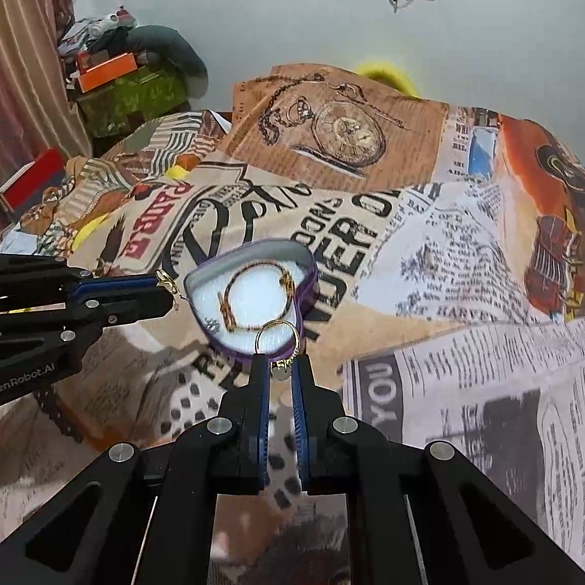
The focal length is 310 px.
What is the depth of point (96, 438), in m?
0.181
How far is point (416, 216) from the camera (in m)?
0.294
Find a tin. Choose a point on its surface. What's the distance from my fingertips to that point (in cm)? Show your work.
Where the fingertips would meet: pixel (276, 373), depth ≈ 12.9 cm
Tin: pixel (310, 282), depth ≈ 22.8 cm
Forward = object depth - fingertip depth = 22.8 - 12.9 = 9.9 cm
Right of the fingertips ≈ 2.5 cm
Down from the fingertips ≈ -4.0 cm
Total distance = √(forward² + right² + down²) = √(9.9² + 2.5² + (-4.0)²) = 11.0 cm
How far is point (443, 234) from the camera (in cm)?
27.1
